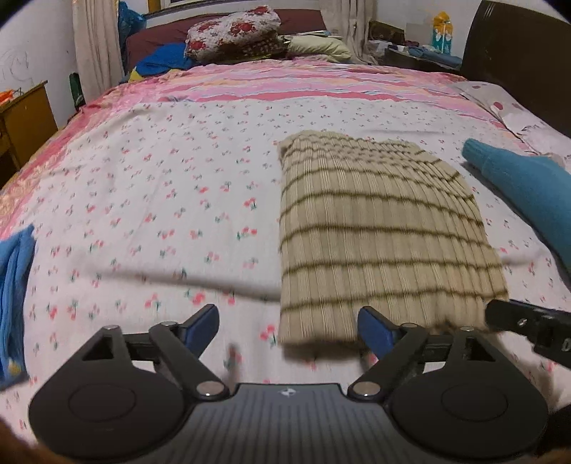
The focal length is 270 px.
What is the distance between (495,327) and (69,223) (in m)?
0.432

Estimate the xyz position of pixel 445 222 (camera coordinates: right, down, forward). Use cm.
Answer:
(12.6, -2.1, 18.7)

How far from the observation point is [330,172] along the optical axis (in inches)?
7.98

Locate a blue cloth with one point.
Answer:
(14,286)

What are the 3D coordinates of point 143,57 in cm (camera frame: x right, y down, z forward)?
(-109.6, -144.3, 140.5)

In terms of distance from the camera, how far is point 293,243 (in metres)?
0.185

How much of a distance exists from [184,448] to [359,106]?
609 millimetres

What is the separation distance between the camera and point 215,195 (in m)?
0.277

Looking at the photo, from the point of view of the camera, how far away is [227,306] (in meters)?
0.198

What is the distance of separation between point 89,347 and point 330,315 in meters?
0.129

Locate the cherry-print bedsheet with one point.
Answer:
[150,200]

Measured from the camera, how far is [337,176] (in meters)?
0.199

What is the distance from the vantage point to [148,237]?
232 millimetres

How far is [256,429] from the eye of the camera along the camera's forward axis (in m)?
0.047

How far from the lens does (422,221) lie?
185 millimetres

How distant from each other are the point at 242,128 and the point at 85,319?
1.248 ft

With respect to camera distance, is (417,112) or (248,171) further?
(417,112)

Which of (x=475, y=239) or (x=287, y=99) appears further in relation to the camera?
(x=287, y=99)

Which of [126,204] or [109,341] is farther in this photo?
[126,204]
